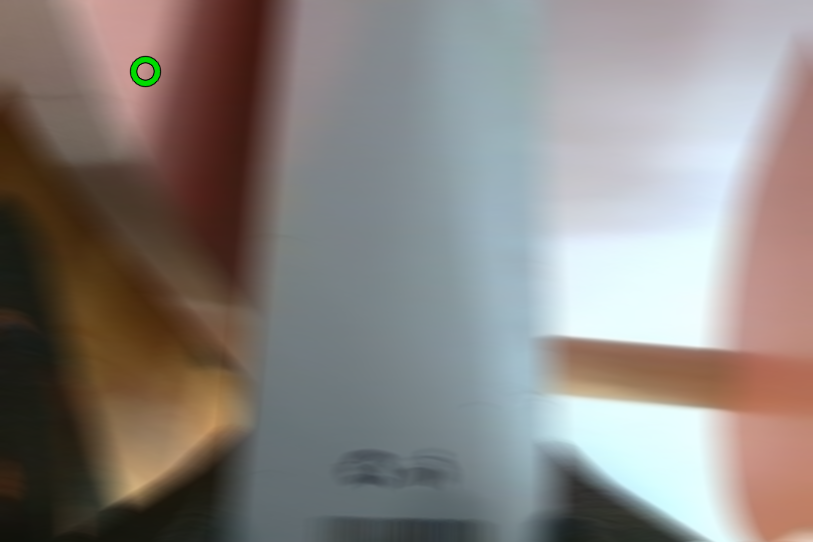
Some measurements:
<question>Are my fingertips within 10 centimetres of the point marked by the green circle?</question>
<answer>yes</answer>
